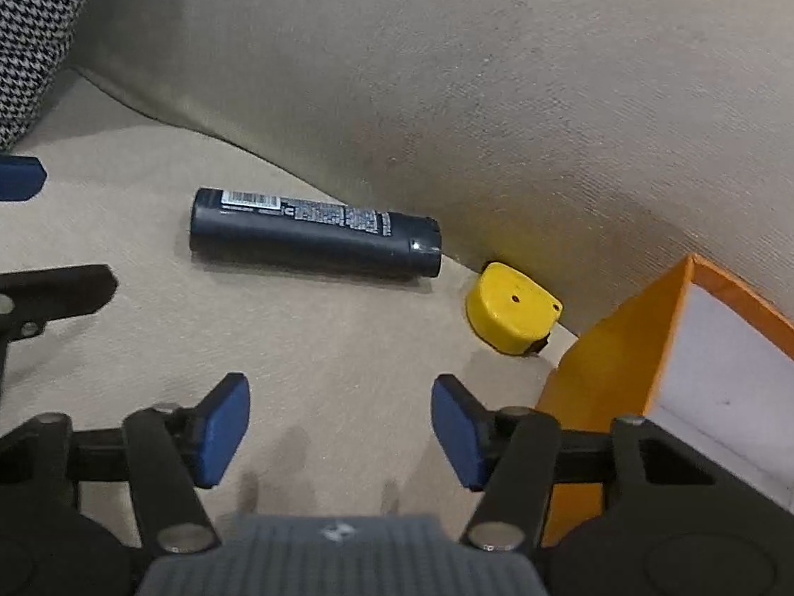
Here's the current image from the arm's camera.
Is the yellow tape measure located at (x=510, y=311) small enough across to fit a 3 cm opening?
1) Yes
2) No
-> 2)
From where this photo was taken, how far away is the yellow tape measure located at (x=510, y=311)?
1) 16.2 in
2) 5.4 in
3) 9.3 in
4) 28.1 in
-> 3)
